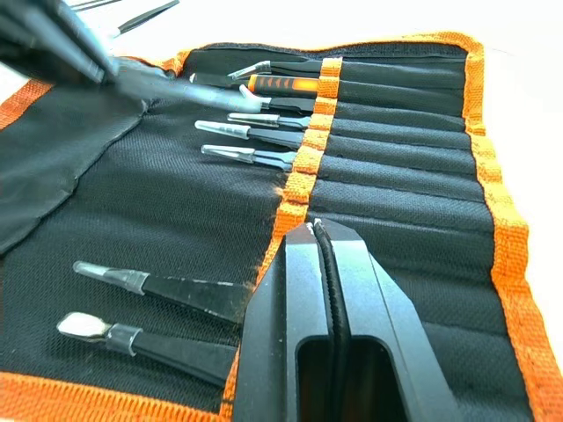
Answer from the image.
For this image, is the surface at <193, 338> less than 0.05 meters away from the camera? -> No.
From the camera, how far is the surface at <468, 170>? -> 0.136 meters.
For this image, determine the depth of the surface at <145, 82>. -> 0.187 meters.
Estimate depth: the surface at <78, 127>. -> 0.176 meters.
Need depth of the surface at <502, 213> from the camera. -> 0.113 meters.
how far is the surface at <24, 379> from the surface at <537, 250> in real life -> 0.160 meters.
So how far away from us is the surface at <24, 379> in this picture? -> 0.097 meters.
